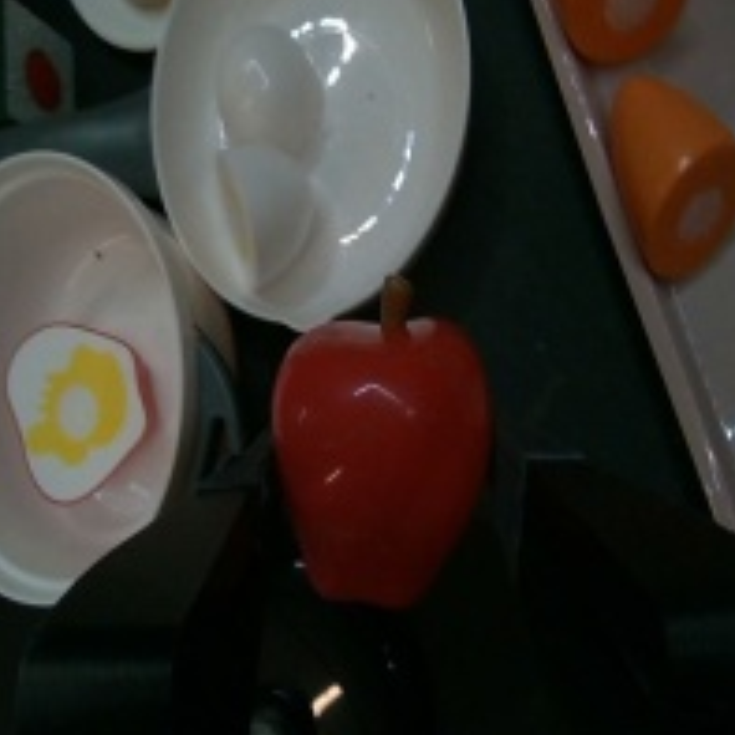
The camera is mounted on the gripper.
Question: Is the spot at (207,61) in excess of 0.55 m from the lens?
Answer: nope

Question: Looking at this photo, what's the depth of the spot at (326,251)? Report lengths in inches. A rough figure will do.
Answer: It's 8 in away.

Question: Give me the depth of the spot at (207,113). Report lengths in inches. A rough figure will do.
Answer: 9 in from the camera.

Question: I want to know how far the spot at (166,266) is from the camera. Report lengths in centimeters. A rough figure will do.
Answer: 19 cm.

